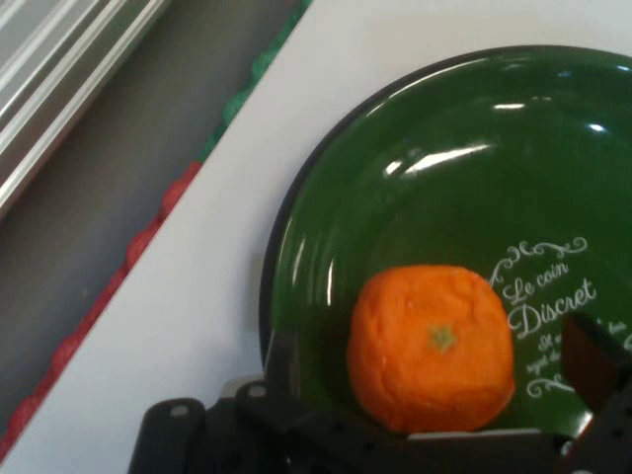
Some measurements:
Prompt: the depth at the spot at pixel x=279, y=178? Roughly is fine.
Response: Roughly 27 centimeters.

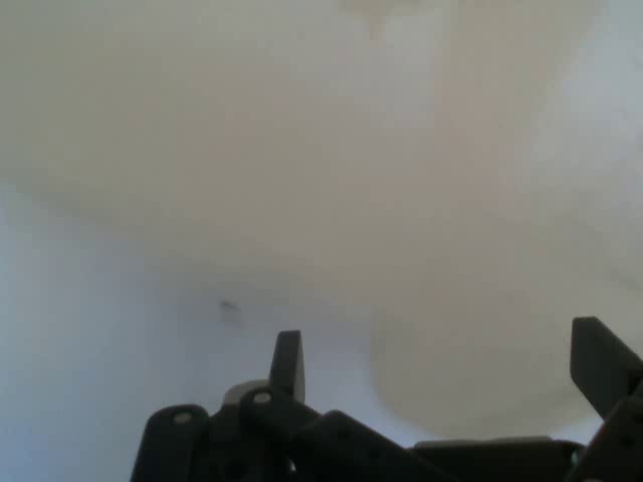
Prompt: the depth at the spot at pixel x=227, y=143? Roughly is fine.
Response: Roughly 39 centimeters.

